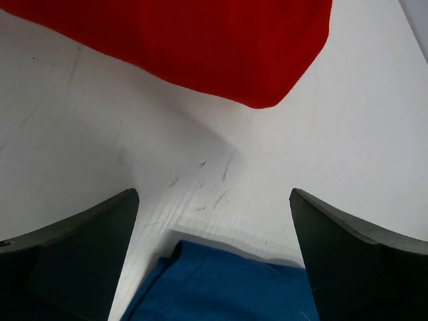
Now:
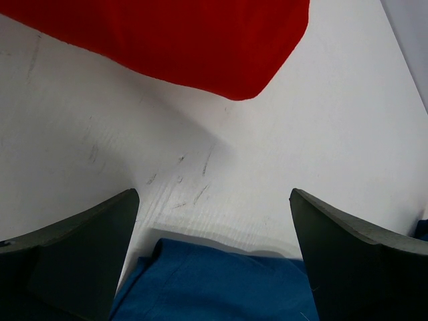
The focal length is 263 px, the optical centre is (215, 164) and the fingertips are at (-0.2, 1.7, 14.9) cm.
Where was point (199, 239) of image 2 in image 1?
[217, 243]
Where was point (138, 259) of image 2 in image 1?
[158, 259]
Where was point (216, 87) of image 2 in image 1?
[236, 95]
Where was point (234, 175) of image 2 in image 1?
[253, 182]
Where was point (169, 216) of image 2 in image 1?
[189, 219]
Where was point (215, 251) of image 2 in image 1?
[232, 255]
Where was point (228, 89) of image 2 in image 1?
[248, 97]
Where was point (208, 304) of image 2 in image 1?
[224, 309]
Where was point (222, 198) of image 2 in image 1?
[241, 204]
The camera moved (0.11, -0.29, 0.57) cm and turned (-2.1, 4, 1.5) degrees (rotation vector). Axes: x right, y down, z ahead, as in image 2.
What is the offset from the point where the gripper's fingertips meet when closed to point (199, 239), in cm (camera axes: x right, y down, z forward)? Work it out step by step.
Match in image 1: (217, 243)
Lens distortion: small
Corrected for the turn = (217, 243) rotated by (2.1, -4, -1.5) degrees = (201, 233)
Parallax in y = 233 − 239 = -6 px, too small to triangulate
Depth by eye ≈ 18.7 cm
Right of the camera = (x − centre x) × depth ÷ focal length = (199 − 215) × 18.7 ÷ 263 = -1.1 cm
Down from the camera = (y − centre y) × depth ÷ focal length = (239 − 164) × 18.7 ÷ 263 = 5.3 cm
From the fingertips = (right, down, depth) − fingertips = (-1.1, 5.3, 18.7) − (-0.2, 1.7, 14.9) = (-0.9, 3.6, 3.8) cm
Between the fingers? no
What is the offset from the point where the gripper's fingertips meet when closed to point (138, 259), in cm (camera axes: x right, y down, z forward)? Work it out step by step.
Match in image 1: (158, 259)
Lens distortion: small
Corrected for the turn = (158, 259) rotated by (2.1, -4, -1.5) degrees = (142, 251)
Parallax in y = 251 − 259 = -8 px, too small to triangulate
Depth by eye ≈ 16.2 cm
Right of the camera = (x − centre x) × depth ÷ focal length = (138 − 215) × 16.2 ÷ 263 = -4.7 cm
Down from the camera = (y − centre y) × depth ÷ focal length = (259 − 164) × 16.2 ÷ 263 = 5.9 cm
From the fingertips = (right, down, depth) − fingertips = (-4.7, 5.9, 16.2) − (-0.2, 1.7, 14.9) = (-4.5, 4.2, 1.3) cm
Between the fingers? no
